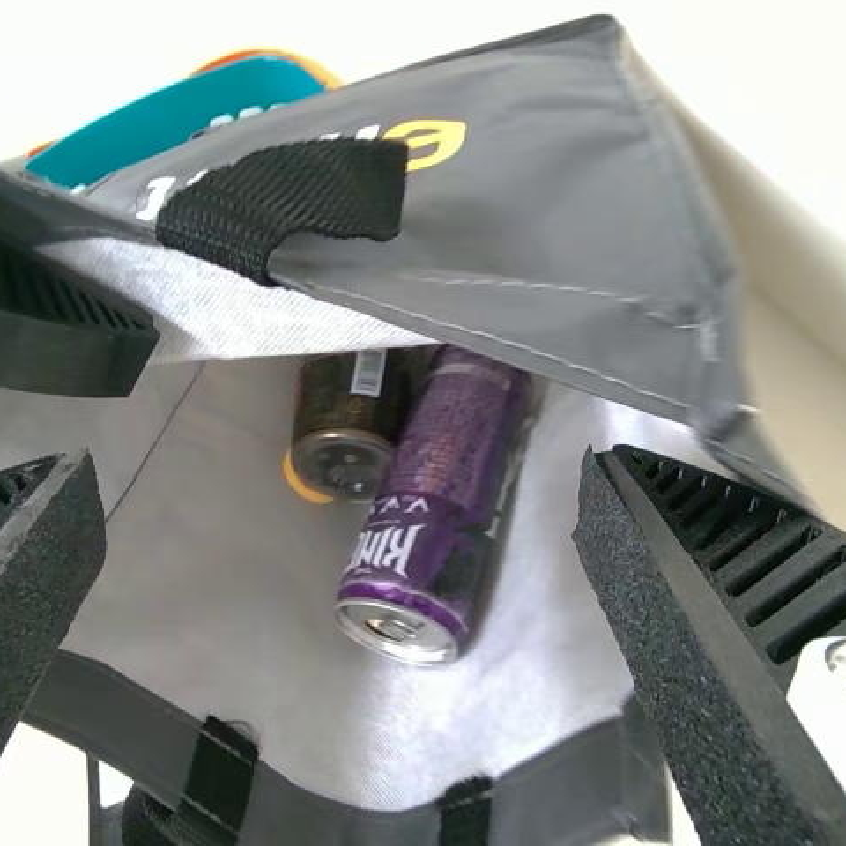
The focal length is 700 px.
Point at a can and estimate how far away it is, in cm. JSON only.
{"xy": [415, 573], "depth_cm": 28.5}
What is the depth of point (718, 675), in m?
0.067
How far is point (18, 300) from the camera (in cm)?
16.3
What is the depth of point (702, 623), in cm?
7.3
